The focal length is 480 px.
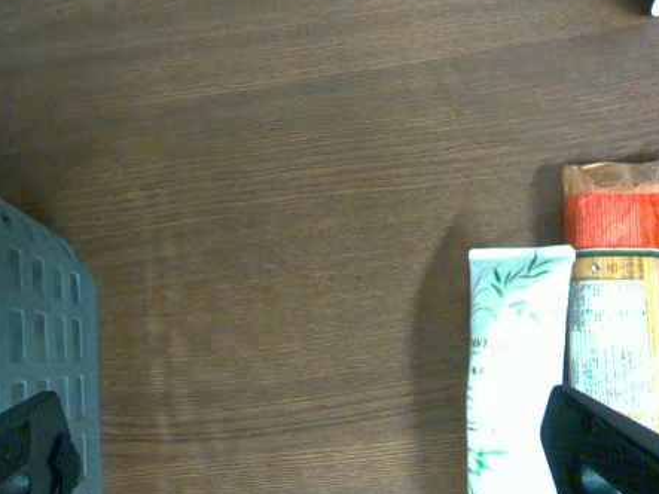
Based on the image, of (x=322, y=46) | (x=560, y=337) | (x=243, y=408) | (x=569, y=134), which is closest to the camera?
(x=560, y=337)

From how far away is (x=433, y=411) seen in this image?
1.114 feet

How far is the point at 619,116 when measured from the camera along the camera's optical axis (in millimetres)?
375

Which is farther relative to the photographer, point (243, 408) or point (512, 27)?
point (512, 27)

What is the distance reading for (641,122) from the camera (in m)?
0.37

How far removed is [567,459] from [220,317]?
0.30m

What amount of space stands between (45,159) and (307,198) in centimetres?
22.9

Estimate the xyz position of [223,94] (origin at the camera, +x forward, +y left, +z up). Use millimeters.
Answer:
(402, 89, 128)

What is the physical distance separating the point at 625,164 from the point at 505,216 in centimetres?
8.8

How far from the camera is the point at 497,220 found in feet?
1.20

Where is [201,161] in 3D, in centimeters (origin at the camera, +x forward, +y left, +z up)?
(39.0, 10.5, 7.0)

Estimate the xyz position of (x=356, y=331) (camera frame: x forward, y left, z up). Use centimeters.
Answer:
(35.5, -1.9, -6.1)

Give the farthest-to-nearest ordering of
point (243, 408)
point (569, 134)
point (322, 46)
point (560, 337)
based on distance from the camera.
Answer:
point (322, 46), point (569, 134), point (243, 408), point (560, 337)

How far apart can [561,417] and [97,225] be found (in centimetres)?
37.8

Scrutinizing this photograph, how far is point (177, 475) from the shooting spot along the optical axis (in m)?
0.34

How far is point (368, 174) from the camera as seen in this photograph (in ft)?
1.24

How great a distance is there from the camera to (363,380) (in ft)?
1.14

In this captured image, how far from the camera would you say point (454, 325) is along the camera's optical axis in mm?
351

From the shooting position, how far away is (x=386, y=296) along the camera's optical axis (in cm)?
35.8

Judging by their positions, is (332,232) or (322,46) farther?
(322,46)

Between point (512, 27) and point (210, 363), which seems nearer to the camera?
point (210, 363)

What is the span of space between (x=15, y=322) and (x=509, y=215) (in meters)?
0.33

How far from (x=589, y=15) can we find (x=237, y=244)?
337 mm
